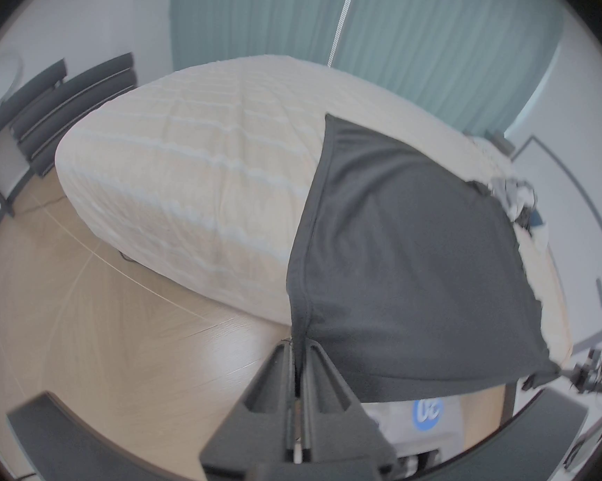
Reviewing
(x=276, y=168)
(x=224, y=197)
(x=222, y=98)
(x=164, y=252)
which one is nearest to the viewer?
(x=224, y=197)

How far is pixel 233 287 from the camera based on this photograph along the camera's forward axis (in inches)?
10.21

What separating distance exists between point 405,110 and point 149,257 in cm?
107.6

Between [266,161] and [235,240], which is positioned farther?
[266,161]

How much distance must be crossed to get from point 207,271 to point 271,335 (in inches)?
12.91

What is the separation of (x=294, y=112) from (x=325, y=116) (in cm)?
6.3

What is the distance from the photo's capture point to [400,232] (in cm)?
19.5

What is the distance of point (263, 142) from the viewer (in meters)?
0.23

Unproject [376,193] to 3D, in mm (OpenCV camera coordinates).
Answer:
(98, -61, 220)

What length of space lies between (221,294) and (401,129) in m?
0.61

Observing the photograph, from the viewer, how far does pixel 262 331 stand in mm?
474

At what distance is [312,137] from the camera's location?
0.27m

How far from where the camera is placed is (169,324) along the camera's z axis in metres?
0.41

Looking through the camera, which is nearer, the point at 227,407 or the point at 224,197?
the point at 224,197

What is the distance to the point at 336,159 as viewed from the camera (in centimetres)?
23.9

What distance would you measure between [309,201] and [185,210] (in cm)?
13.5

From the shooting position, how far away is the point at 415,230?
0.671 feet

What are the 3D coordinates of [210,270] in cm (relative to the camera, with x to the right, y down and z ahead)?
(-13.0, 4.2, 23.9)

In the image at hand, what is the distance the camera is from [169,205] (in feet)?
0.56

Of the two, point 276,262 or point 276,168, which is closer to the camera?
point 276,262

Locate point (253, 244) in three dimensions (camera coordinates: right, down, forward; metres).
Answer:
(-0.047, 0.004, 0.177)

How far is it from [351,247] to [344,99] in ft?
1.70

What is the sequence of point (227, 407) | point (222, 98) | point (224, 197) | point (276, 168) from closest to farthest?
point (224, 197), point (276, 168), point (222, 98), point (227, 407)
